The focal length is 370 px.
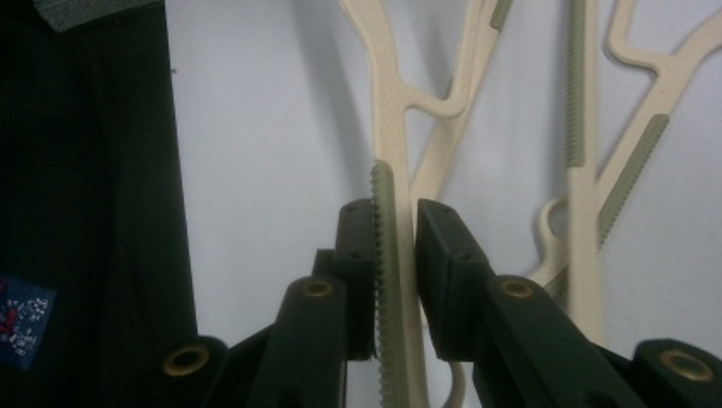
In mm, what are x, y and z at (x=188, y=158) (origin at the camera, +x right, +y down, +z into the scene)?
(-83, -22, 179)

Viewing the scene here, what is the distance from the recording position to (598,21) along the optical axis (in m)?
0.17

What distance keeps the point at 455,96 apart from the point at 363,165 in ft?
0.17

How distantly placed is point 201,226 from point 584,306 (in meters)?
0.16

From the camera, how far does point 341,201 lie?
0.526ft

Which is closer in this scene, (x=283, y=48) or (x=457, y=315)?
(x=457, y=315)

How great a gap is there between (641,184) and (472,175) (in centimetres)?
6.4

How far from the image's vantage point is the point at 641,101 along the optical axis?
6.08 inches

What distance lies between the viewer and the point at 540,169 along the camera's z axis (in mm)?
152

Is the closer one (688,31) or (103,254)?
(688,31)

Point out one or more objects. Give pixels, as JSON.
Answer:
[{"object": "cream hanger", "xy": [387, 111]}]

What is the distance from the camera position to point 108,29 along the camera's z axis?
33.9 centimetres

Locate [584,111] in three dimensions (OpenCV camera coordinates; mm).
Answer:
(94, -39, 155)

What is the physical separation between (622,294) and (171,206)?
0.25 meters

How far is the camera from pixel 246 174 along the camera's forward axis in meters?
0.17

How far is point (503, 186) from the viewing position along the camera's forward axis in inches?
5.98

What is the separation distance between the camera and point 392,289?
3.56 inches

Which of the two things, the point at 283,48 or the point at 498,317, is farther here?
the point at 283,48
